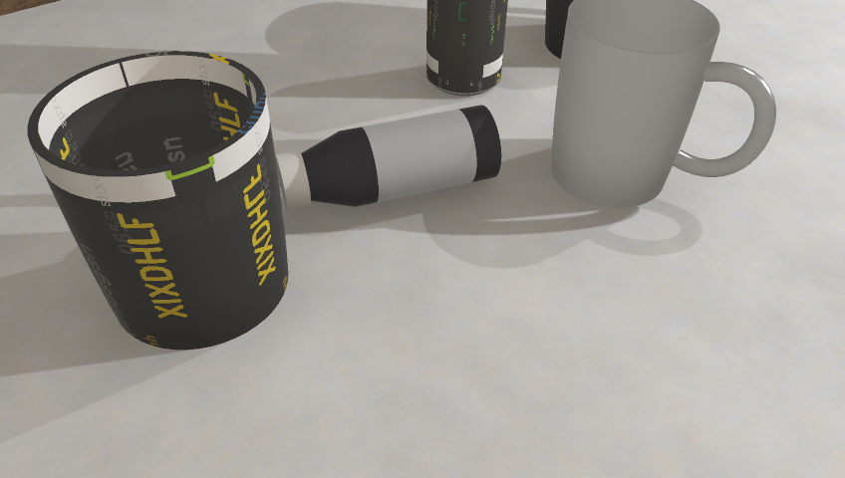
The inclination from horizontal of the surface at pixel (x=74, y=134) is 89°.
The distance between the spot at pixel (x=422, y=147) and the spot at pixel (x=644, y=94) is 11.6 cm.
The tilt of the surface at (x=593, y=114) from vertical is 1°.
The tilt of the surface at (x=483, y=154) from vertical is 19°.
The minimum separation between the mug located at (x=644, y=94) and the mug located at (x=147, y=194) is 15.8 cm.
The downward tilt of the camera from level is 43°.
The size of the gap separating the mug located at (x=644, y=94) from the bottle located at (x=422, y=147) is 3.4 cm.
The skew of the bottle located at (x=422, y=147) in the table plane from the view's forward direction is 71°.
